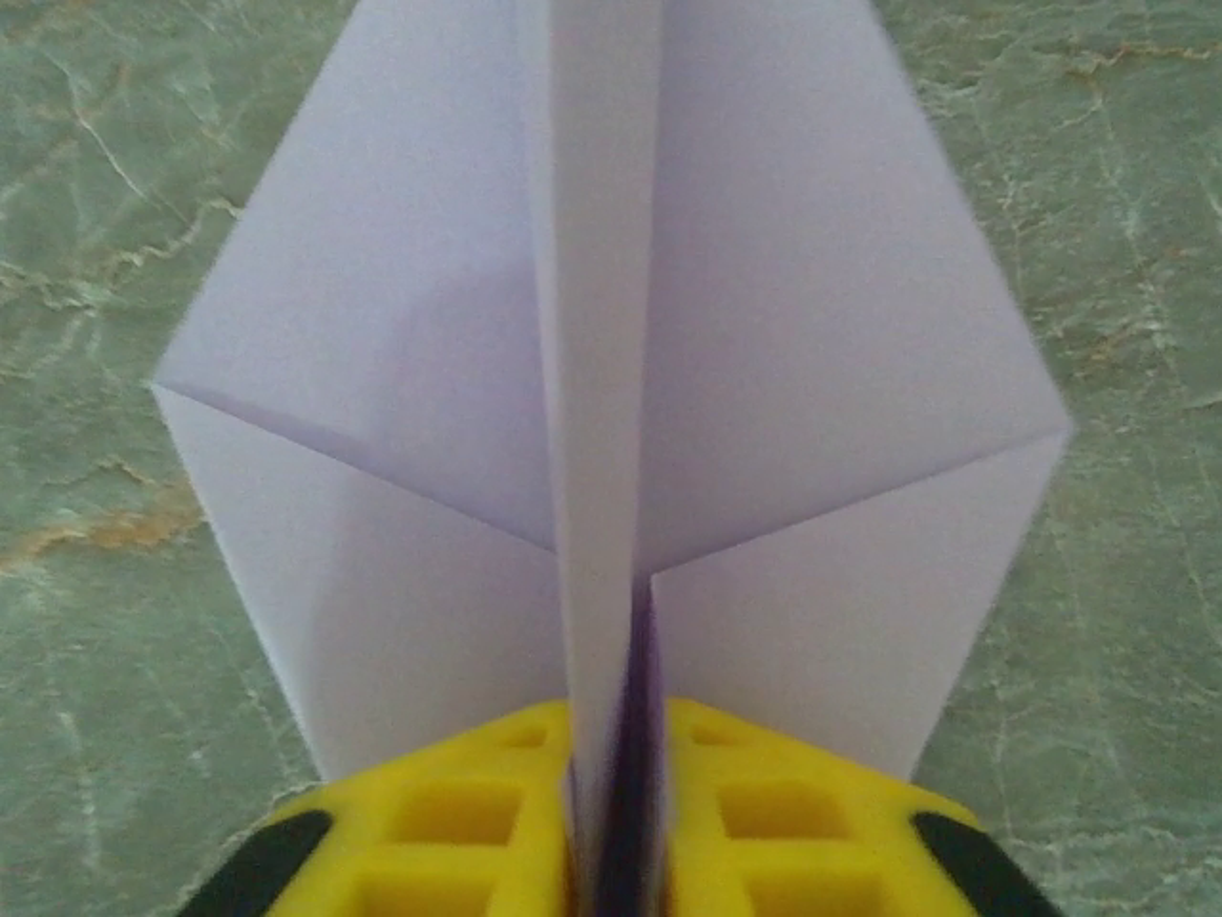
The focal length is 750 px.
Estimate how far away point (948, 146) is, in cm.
10.6
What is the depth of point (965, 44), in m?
0.107
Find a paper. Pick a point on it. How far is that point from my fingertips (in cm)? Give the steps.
Where the fingertips would meet: at (621, 733), depth ~ 9.3 cm
Paper: at (592, 300), depth ~ 10.1 cm
Ahead = object depth - fingertip depth = 10.1 - 9.3 = 0.8 cm
Right of the fingertips ~ -0.4 cm
Down from the fingertips ~ -5.6 cm
Straight-line distance = sqrt(ahead**2 + right**2 + down**2) = sqrt(0.8**2 + (-0.4)**2 + (-5.6)**2) = 5.7 cm
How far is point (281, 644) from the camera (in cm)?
10.6
